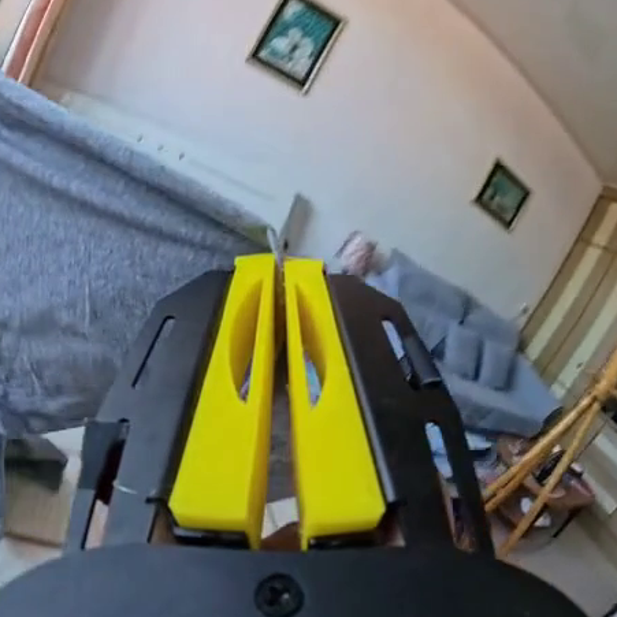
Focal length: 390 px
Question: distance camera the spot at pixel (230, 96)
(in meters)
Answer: It's roughly 2.1 m from the lens.

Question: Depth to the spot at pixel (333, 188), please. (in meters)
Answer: The depth is 2.5 m.

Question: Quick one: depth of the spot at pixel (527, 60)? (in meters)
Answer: The camera is 2.3 m from the spot at pixel (527, 60).

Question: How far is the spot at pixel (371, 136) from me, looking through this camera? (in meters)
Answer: Its depth is about 2.4 m.

